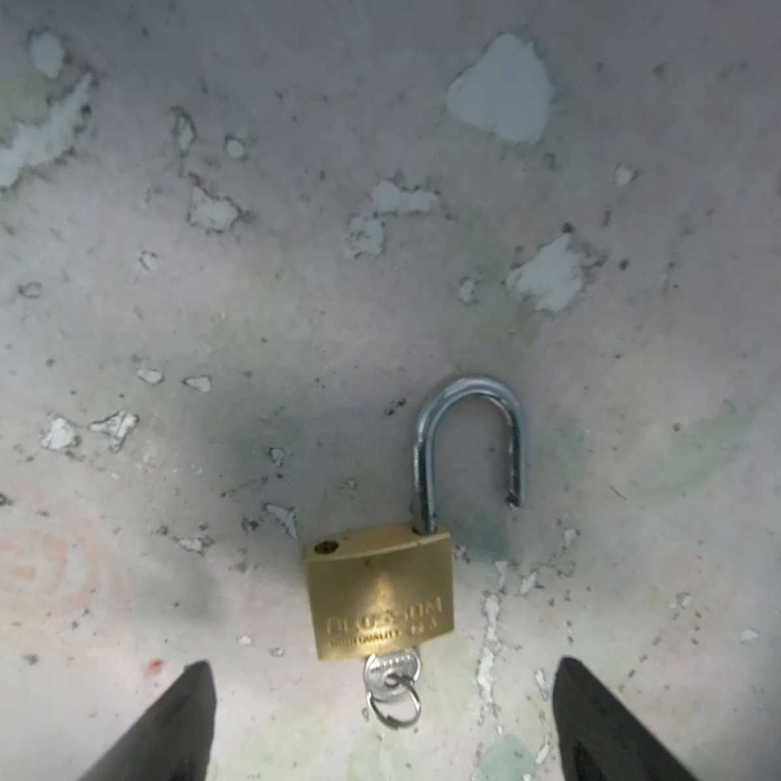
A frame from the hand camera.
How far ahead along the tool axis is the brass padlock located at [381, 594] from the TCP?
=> 0.6 in
